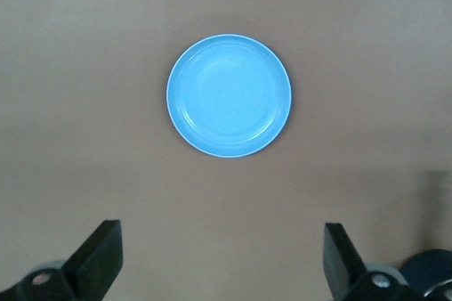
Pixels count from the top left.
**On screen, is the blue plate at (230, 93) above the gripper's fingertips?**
Yes.

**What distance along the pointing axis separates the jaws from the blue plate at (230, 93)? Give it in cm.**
Roughly 41.1 cm ahead of the tips.

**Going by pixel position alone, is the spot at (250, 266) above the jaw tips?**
No.

